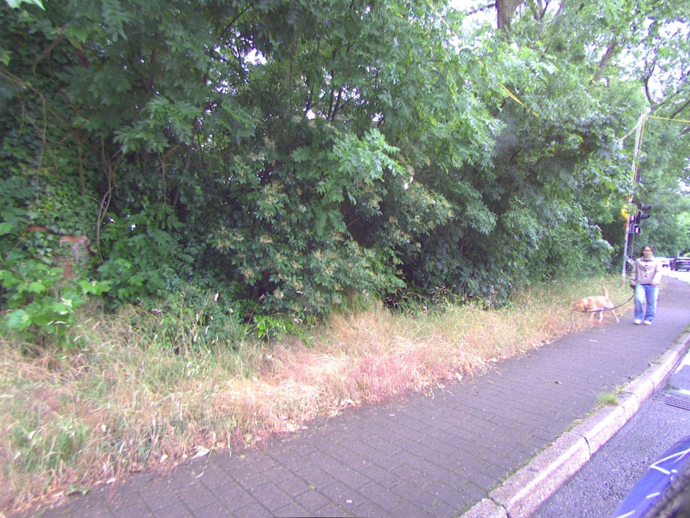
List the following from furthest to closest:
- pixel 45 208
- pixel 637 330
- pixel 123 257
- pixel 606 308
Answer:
pixel 606 308 → pixel 637 330 → pixel 123 257 → pixel 45 208

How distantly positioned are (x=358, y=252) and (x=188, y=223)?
2.24 m

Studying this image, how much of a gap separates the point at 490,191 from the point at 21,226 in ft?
22.6

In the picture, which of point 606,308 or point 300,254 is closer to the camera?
point 300,254

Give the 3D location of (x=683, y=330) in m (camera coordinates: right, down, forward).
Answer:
(6.23, 1.27, 8.30)

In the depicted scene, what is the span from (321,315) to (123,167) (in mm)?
3025

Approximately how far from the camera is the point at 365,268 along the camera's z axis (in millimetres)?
5776

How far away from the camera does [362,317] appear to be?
627cm

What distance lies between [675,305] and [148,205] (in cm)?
1382

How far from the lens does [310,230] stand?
17.0ft

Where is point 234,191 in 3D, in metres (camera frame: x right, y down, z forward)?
(-1.21, -0.70, 4.61)

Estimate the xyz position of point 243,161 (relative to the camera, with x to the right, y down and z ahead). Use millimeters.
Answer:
(-1041, -958, 4327)

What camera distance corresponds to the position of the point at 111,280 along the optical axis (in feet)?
13.0

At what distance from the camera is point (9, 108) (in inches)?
139

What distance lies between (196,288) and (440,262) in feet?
17.6

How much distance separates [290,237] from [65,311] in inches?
92.1

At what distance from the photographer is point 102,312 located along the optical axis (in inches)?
162

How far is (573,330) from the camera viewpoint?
7772 mm

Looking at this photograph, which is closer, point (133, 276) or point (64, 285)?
point (64, 285)

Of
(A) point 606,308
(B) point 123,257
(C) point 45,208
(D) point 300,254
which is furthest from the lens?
(A) point 606,308

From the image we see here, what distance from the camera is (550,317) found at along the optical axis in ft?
24.4

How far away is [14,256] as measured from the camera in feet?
11.5

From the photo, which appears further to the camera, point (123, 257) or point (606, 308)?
point (606, 308)
